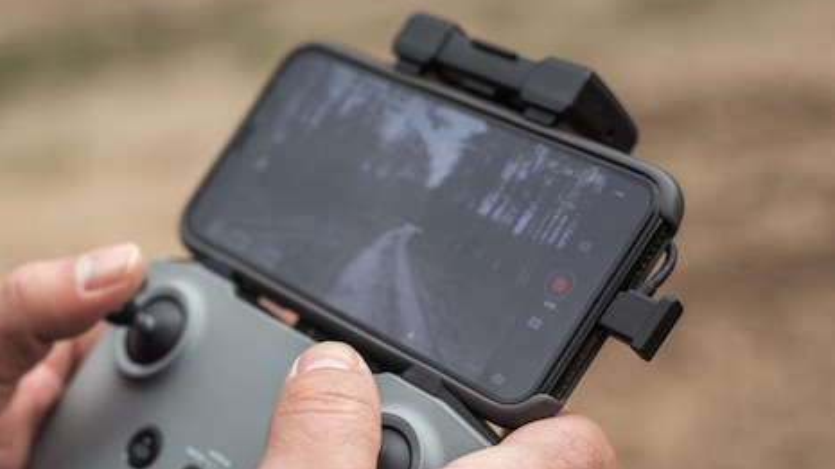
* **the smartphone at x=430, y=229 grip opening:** 8.0 cm.
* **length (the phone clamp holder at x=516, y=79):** 7.3 cm.
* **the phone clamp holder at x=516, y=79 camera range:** 51.6 cm.
